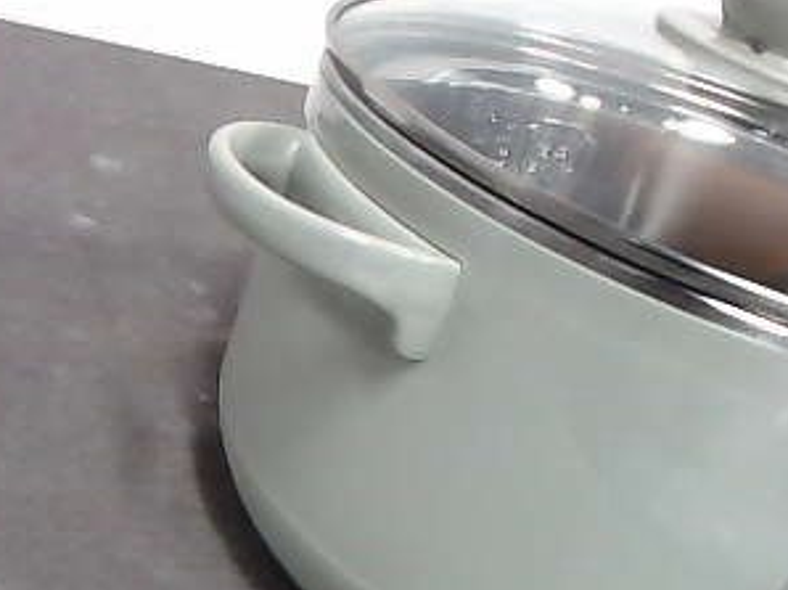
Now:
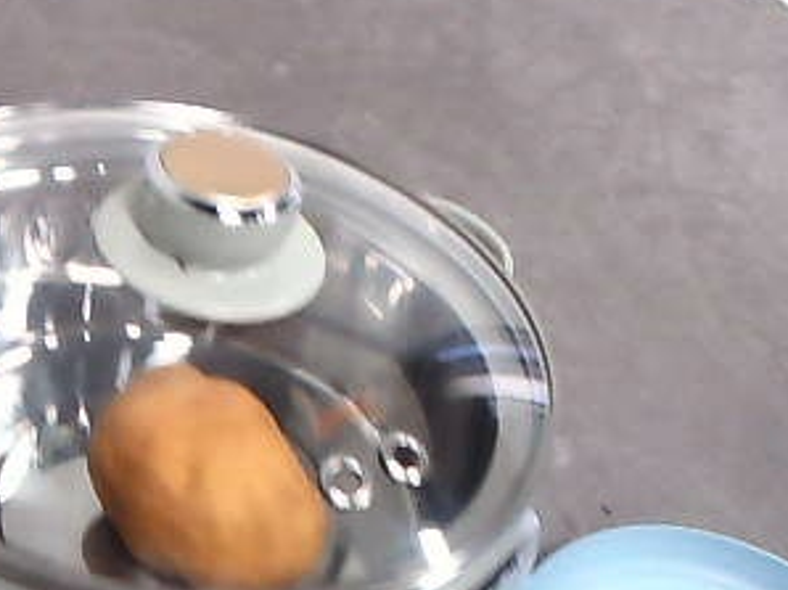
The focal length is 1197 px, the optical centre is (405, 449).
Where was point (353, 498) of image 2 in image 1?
out of view
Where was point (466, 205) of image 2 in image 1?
out of view
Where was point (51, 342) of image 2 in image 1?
hidden
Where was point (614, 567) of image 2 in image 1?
out of view
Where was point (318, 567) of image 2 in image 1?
out of view
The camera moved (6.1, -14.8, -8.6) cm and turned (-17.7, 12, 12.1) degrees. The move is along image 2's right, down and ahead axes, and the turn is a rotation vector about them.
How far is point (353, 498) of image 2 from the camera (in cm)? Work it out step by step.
Same point in image 1: out of view, so can't triangulate
Estimated depth ≈ 44.6 cm
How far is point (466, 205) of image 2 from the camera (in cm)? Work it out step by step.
Same point in image 1: out of view, so can't triangulate
Estimated depth ≈ 74.2 cm
